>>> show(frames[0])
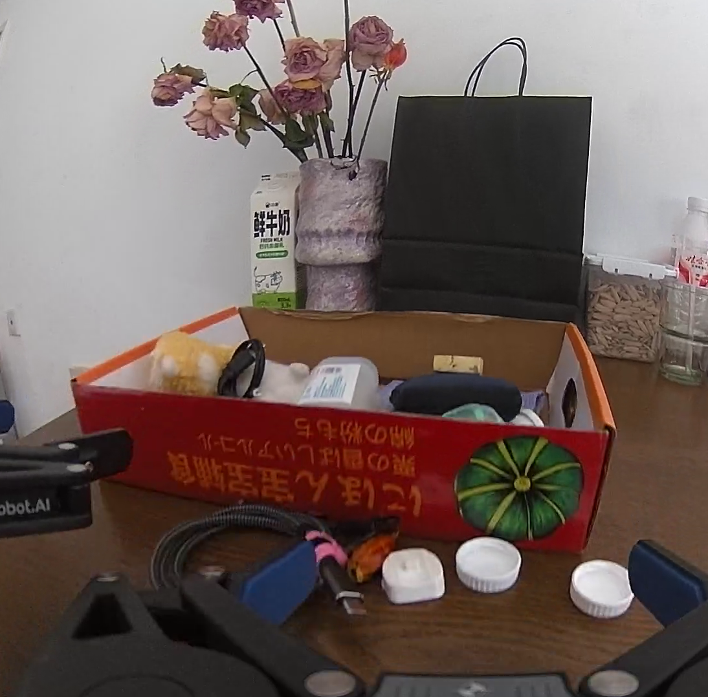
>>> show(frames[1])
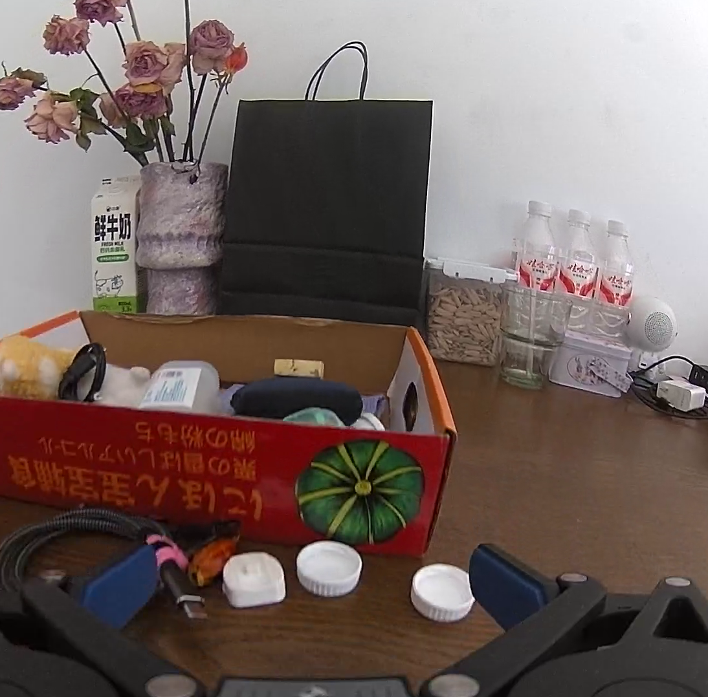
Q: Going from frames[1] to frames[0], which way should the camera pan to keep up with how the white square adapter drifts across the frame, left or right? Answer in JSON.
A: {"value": "right"}
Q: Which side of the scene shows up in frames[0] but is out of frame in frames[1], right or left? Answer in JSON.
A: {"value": "left"}
